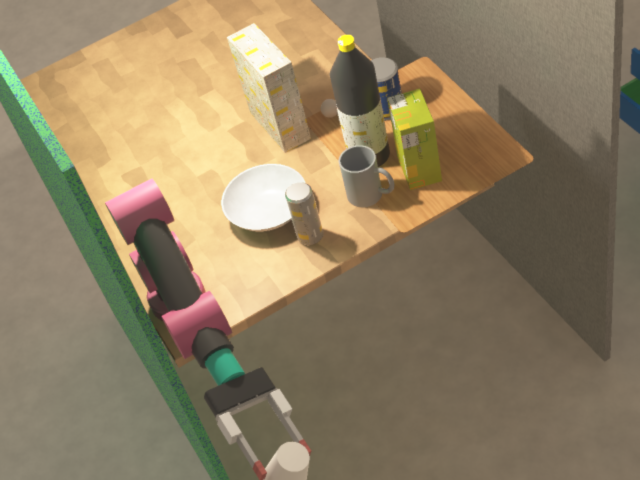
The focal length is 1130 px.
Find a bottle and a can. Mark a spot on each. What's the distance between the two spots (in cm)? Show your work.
Bottle: pixel (359, 100), depth ≈ 218.6 cm
Can: pixel (304, 213), depth ≈ 215.6 cm
Gap across the image ≈ 24.3 cm
Depth gap = 218.6 - 215.6 = 3.0 cm
Distance = √(gap across the image² + depth gap²) = √(24.3² + 3.0²) = 24.5 cm
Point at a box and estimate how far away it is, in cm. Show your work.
Pixel: (415, 139)
Edge pixels: (407, 92), (423, 185)
Size in the image = √((423 - 407)² + (185 - 92)²) = 94 px
Actual size ≈ 19.3 cm
Distance from the camera = focal length · actual size / size in the image = 1130 · 19.3 / 94 = 232.0 cm
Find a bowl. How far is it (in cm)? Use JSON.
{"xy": [260, 197], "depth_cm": 233.3}
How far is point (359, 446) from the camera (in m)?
2.983
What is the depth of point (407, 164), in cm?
222.0
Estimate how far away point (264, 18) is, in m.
2.709
